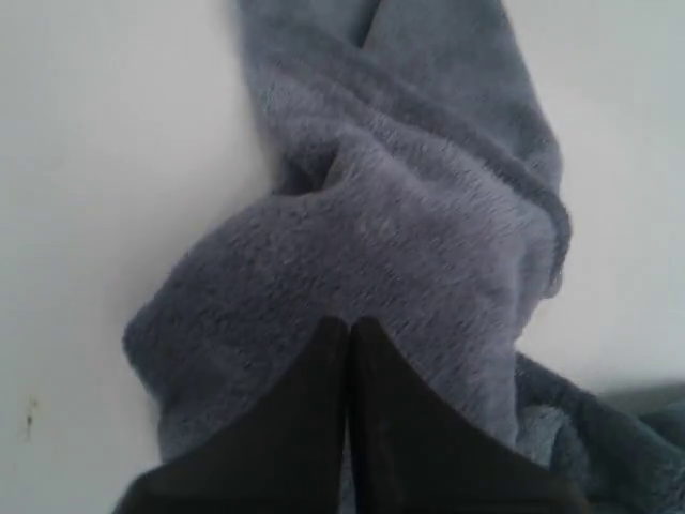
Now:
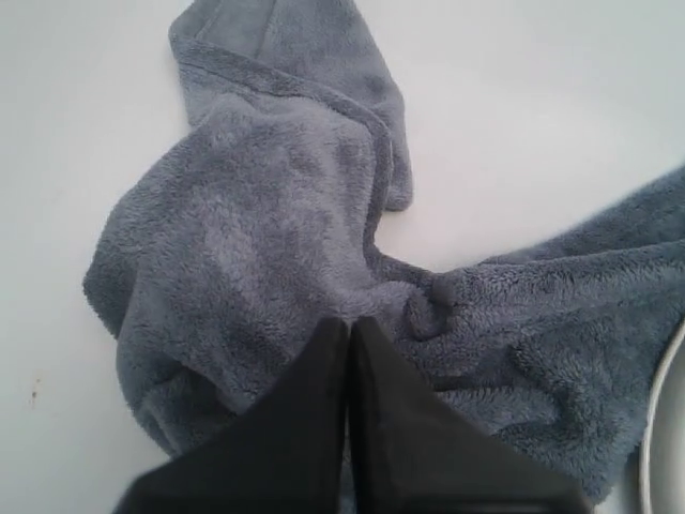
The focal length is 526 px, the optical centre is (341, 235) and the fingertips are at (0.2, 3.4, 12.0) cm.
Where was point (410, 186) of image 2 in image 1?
[563, 274]
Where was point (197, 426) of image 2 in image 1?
out of view
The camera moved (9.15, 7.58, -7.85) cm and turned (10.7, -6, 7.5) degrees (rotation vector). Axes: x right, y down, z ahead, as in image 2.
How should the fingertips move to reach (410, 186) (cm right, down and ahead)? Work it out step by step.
Match in image 1: (563, 274)
Lens distortion: small
Corrected for the turn = (563, 274) rotated by (-10.7, 6, -7.5) degrees = (649, 344)
Shift in x = 649 - 410 = 239 px
Pixels from centre = 649 - 341 = 308 px
Depth = (focal length · move right - pixels from centre · move ahead) / shift = (526 · 9.15 - 308 · (-7.85)) / 239 = (4812.9 - (-2417.8)) / 239 = 7230.7 / 239 = 30.3 cm
Right of the camera = (x - centre x) · depth / focal length = (410 - 341) · 30.3 / 526 = 4.0 cm
Down from the camera = (y - centre y) · depth / focal length = (186 - 235) · 30.3 / 526 = -2.8 cm
From the fingertips = (right, down, depth) - fingertips = (4.0, -2.8, 30.3) - (0.2, 3.4, 12.0) = (3.8, -6.2, 18.3) cm
Would the fingertips close on that exact spot? no
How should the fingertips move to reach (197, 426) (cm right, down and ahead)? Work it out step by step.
Match in image 1: out of view, so can't triangulate
Estimated depth ≈ 26.3 cm
Right of the camera = (x - centre x) · depth / focal length = (197 - 341) · 26.3 / 526 = -7.2 cm
Down from the camera = (y - centre y) · depth / focal length = (426 - 235) · 26.3 / 526 = 9.6 cm
From the fingertips = (right, down, depth) - fingertips = (-7.2, 9.6, 26.3) - (0.2, 3.4, 12.0) = (-7.4, 6.2, 14.3) cm
Would the fingertips close on that exact spot? no
